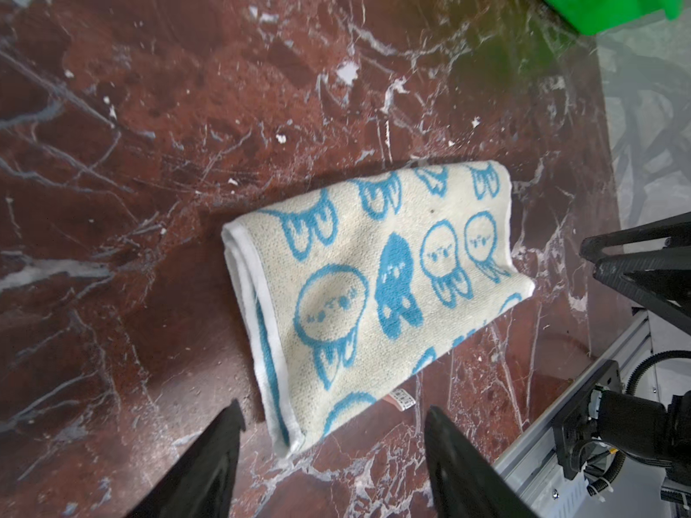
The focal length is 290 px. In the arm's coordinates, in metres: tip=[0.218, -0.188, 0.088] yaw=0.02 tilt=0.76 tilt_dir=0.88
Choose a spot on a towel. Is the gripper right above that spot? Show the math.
Towel: at (372, 268)
Spot straight below the gripper: (255, 369)
Gap right in the picture ≈ 0.070 m
Gap up in the picture ≈ 0.052 m
Picture right, in the arm's axes = (cos(yaw), sin(yaw)) = (cos(0.02), sin(0.02)) = (1.000, 0.020)
Picture up, in the arm's axes = (-sin(yaw), cos(yaw)) = (-0.020, 1.000)
Move = gap right × picture right + gap up × picture up = 0.070 × (1.000, 0.020) + 0.052 × (-0.020, 1.000) = (0.069, 0.053) m
Target = tip + move = (0.218, -0.188) + (0.069, 0.053) = (0.287, -0.135) m
Distance to move = √(0.069² + 0.053²) = 0.087 m
Lined up (within 0.02 m)? 0.087 ≥ 0.02, so no
